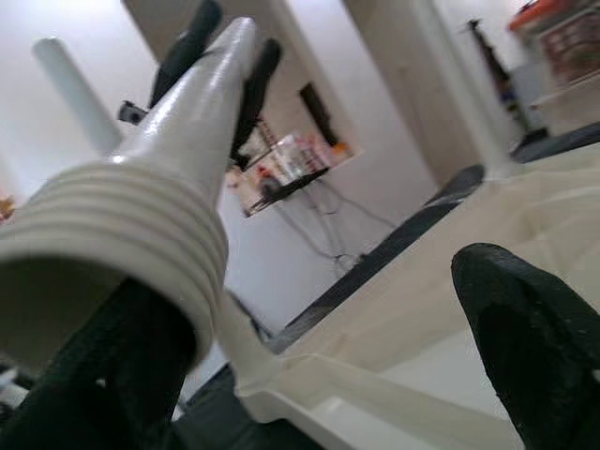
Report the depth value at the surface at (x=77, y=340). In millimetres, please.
Around 61 millimetres.

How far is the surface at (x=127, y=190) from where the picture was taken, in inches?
Around 2.7 inches.

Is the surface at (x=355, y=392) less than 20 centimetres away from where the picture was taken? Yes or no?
No.

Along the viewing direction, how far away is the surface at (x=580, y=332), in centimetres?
Around 6.1 centimetres.

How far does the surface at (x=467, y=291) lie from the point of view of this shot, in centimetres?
Around 9.3 centimetres.

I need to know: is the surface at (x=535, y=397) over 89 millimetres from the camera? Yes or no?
No.

